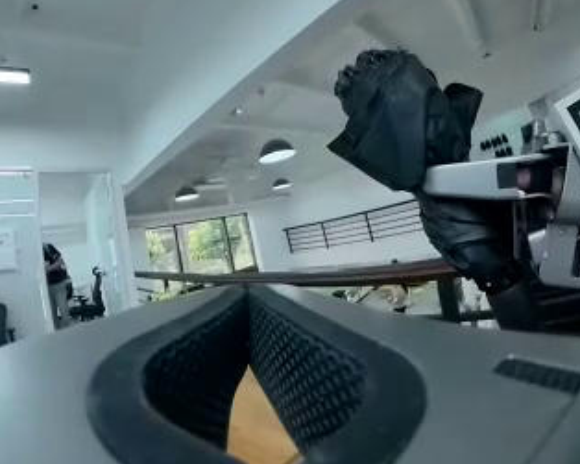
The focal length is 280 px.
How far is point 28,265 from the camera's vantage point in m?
2.332

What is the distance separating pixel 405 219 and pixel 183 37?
6.784 metres

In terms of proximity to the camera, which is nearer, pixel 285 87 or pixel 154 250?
pixel 285 87

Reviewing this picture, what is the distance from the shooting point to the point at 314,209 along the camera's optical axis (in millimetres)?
8716

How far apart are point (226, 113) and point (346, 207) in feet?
21.426

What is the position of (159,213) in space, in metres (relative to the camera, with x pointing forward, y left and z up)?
(6.352, 3.144, 0.348)

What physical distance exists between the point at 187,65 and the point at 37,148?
7.624 feet

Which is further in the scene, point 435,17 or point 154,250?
point 154,250

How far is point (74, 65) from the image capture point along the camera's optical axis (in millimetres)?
2328

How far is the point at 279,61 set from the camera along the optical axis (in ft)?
4.539

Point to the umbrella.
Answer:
(399, 128)

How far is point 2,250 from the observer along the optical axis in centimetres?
211.8

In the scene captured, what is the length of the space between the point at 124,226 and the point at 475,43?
7017 millimetres

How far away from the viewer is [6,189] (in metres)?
2.155

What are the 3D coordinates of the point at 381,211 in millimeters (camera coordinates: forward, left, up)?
(7583, -2460, 485)

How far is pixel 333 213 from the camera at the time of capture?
8.374m

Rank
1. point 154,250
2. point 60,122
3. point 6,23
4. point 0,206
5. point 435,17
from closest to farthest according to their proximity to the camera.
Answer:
point 6,23 < point 0,206 < point 60,122 < point 435,17 < point 154,250

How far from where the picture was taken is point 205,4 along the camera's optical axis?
158.7cm
